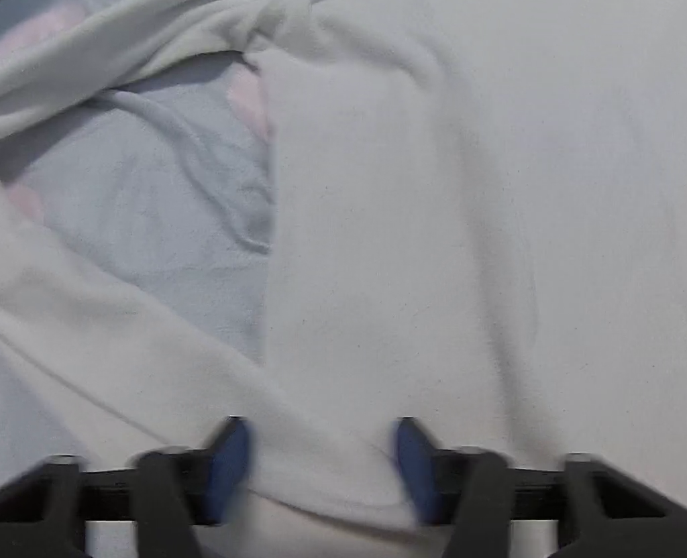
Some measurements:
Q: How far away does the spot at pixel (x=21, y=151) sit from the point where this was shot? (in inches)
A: ~8.2 in
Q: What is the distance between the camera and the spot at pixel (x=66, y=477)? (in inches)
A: ~3.2 in
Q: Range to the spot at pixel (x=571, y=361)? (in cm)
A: ~17.7 cm
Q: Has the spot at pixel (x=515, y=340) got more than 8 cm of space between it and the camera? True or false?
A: true
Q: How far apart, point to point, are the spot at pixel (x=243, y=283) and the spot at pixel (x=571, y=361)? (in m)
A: ~0.129 m
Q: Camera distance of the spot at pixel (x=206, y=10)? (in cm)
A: ~21.9 cm
